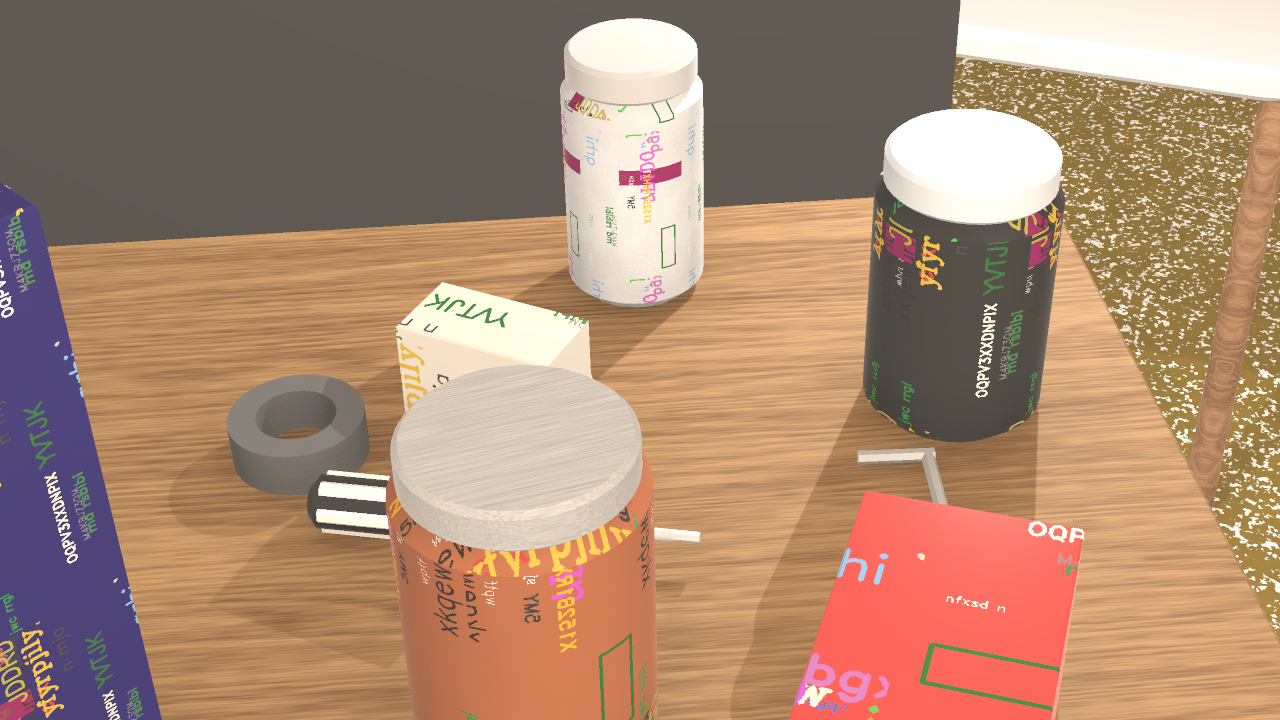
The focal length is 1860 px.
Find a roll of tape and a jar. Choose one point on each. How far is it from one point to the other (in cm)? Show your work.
Roll of tape: pixel (289, 413), depth ≈ 75.5 cm
Jar: pixel (524, 550), depth ≈ 52.7 cm
Offset in the image plane ≈ 11.4 cm
Depth offset = 75.5 − 52.7 = 22.8 cm
Straight-line distance = √(offset in the image plane² + depth offset²) = √(11.4² + 22.8²) = 25.5 cm
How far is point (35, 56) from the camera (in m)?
1.074
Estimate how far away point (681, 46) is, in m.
0.778
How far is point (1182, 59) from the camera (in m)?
1.476
